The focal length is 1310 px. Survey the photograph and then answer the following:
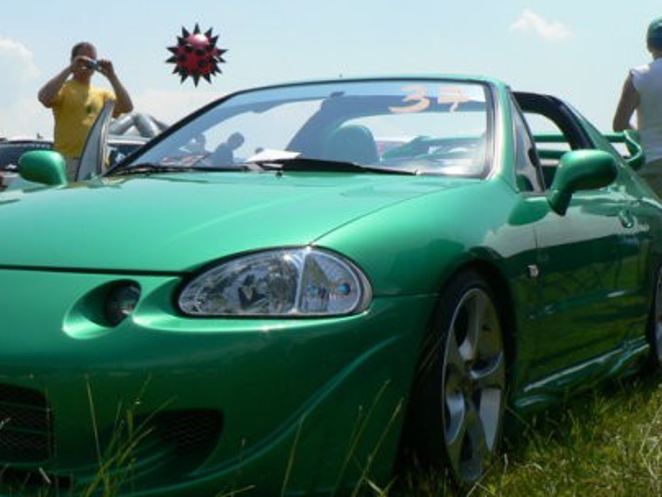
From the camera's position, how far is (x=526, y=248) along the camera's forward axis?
3908 mm

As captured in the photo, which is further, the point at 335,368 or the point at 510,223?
the point at 510,223

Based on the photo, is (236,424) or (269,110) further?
(269,110)

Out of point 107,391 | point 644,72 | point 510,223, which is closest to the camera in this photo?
point 107,391

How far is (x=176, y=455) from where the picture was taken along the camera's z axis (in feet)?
9.69

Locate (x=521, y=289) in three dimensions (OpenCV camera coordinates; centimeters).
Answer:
(55, 12, 383)

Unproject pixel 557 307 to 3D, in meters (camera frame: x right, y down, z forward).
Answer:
(0.72, 0.19, 4.19)

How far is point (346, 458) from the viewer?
2983 mm

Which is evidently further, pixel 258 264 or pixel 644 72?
pixel 644 72

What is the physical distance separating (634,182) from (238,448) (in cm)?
327

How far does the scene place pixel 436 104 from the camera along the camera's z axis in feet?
14.5

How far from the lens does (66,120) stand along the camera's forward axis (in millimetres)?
8381

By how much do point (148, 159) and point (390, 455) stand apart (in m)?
1.79

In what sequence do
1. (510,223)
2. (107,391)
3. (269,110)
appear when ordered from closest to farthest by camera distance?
(107,391) → (510,223) → (269,110)

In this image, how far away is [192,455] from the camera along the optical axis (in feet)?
9.69

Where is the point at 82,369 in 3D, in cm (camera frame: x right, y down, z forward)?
(-55, 27, 285)

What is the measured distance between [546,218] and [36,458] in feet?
6.27

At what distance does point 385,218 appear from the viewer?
3.30 metres

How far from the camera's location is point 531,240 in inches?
156

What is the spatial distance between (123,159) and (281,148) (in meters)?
0.61

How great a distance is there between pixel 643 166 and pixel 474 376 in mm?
3865

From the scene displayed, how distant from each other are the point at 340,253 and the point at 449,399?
24.0 inches

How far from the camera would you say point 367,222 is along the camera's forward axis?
10.7 feet
